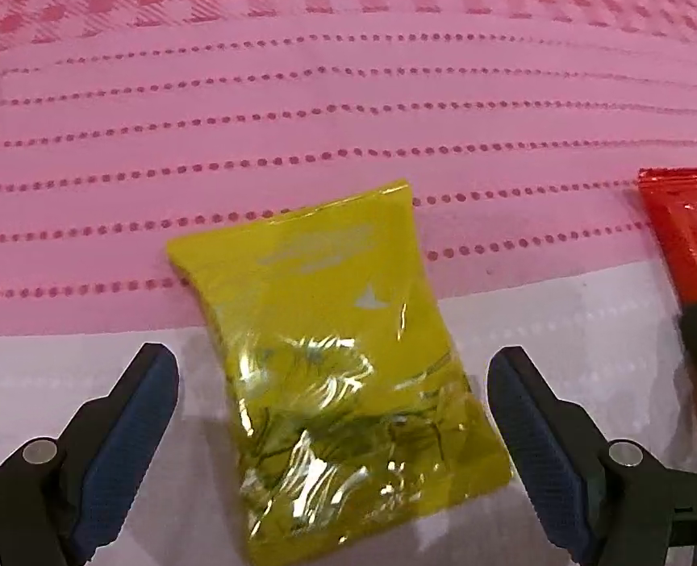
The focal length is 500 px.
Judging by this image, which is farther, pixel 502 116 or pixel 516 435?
pixel 502 116

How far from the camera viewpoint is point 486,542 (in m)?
0.123

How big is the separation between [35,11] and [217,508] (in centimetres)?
23.0

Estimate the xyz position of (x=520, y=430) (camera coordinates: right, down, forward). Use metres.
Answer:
(0.035, 0.031, 0.094)

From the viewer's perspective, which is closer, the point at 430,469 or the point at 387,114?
the point at 430,469

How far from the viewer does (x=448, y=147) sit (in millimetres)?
172

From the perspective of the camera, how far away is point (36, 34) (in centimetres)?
17.3

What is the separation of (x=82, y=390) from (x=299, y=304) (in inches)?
2.70

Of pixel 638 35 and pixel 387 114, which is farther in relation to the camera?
pixel 638 35

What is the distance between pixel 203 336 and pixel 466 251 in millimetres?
85

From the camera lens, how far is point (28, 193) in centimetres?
14.5

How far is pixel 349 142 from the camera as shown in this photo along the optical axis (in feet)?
0.547

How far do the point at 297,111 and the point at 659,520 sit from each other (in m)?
0.163

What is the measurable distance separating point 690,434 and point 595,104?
145 millimetres

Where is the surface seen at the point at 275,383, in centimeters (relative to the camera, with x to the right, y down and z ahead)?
(-1.8, 2.5, 11.9)

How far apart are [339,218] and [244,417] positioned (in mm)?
60

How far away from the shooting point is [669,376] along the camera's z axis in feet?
0.484

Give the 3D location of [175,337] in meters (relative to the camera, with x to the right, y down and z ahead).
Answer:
(-0.049, 0.016, 0.135)

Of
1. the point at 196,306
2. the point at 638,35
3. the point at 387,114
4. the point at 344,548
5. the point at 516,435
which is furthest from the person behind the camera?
the point at 638,35

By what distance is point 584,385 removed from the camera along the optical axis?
0.143 m

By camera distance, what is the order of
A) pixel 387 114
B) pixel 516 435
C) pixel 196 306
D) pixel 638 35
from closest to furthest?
pixel 516 435
pixel 196 306
pixel 387 114
pixel 638 35

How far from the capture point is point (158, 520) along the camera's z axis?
116mm

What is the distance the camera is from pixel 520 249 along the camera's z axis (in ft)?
0.522
